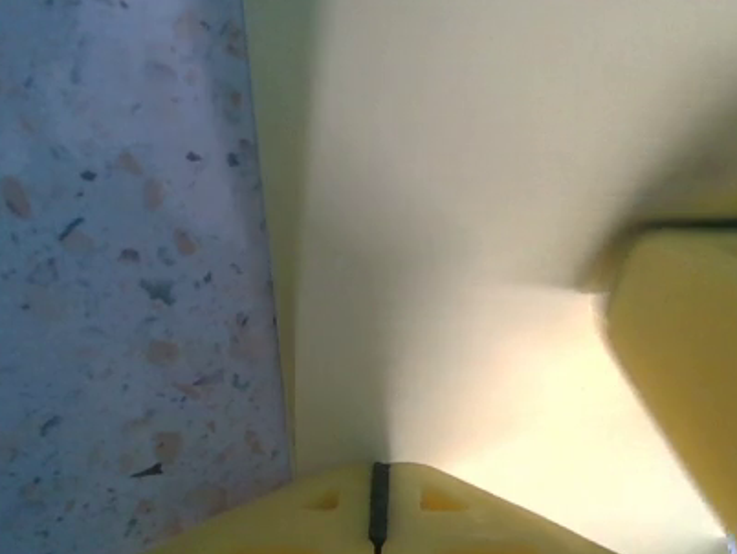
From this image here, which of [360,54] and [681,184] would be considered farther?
[681,184]

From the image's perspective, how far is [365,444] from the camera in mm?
90

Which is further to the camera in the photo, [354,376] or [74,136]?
[354,376]

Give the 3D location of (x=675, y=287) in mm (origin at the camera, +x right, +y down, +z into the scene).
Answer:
(34, 1, 79)

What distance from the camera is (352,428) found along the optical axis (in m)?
0.09

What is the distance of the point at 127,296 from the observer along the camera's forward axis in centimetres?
6.8

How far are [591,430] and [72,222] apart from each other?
0.261 ft

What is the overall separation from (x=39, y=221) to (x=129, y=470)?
2.9 cm

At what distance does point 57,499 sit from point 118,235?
2.8 cm

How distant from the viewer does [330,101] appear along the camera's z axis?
0.223 feet

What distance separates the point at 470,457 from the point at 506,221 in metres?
0.04

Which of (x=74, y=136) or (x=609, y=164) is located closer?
(x=74, y=136)

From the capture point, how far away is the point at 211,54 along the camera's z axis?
0.207 ft

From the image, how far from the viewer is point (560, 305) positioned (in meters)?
0.09

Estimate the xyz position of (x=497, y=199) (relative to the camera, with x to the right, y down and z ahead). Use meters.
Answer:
(0.014, -0.009, 0.080)

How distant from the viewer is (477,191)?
7.8 cm

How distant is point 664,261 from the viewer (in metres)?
0.08

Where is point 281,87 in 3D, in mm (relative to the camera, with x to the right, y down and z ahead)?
(-8, -18, 67)

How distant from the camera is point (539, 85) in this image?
0.07 m

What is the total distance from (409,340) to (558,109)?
31 millimetres
